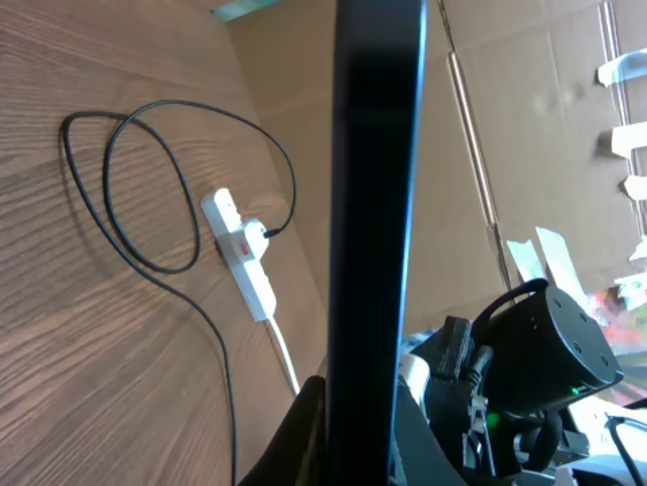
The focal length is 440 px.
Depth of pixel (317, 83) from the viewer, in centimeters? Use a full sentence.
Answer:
The camera sees pixel (317, 83) at a depth of 98.3 cm.
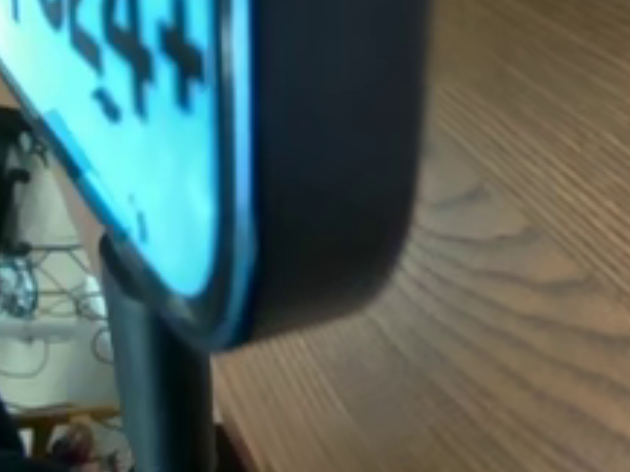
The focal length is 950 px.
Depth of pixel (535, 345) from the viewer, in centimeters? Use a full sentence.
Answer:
The camera sees pixel (535, 345) at a depth of 33.7 cm.
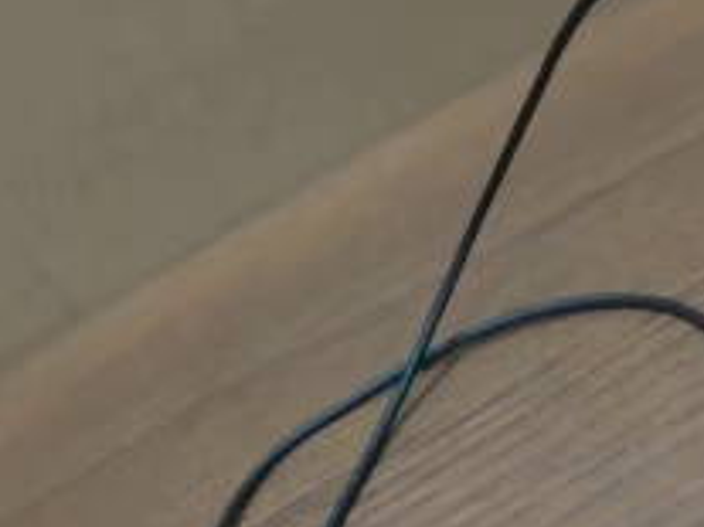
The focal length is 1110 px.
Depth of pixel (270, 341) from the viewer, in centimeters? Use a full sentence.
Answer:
The camera sees pixel (270, 341) at a depth of 52.4 cm.
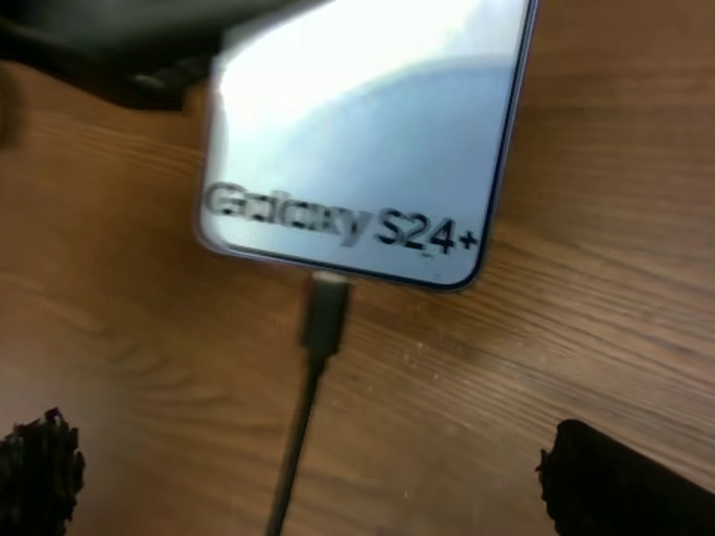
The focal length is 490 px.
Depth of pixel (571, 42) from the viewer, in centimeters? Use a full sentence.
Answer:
The camera sees pixel (571, 42) at a depth of 30.0 cm.
